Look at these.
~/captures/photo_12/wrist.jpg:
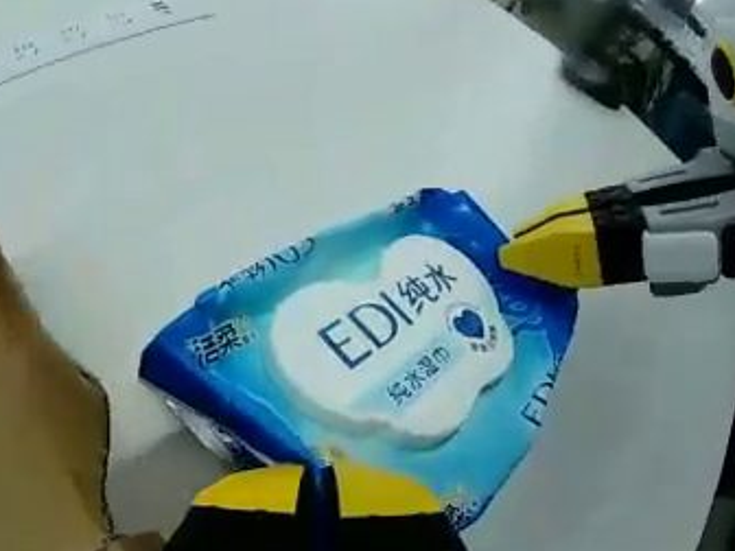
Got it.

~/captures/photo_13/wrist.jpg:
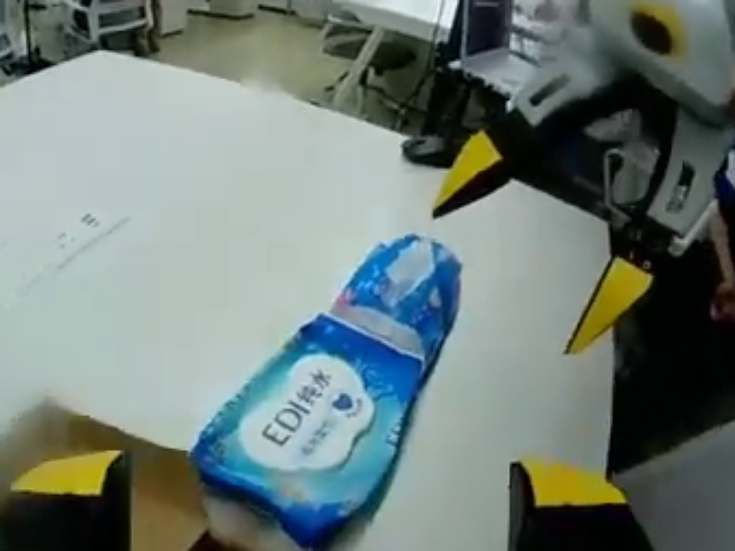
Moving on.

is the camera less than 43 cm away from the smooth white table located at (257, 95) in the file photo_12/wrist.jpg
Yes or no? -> yes
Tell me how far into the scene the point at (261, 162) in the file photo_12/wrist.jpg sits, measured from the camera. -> 26.3 cm
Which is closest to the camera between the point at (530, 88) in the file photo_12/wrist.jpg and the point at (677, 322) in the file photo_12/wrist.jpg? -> the point at (677, 322) in the file photo_12/wrist.jpg
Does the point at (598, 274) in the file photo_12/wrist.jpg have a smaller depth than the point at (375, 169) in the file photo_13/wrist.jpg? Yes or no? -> yes
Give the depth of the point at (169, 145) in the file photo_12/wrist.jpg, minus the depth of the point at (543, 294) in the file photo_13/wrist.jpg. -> -28.2 cm
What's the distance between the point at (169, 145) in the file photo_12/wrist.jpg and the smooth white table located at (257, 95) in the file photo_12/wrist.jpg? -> 7.9 cm
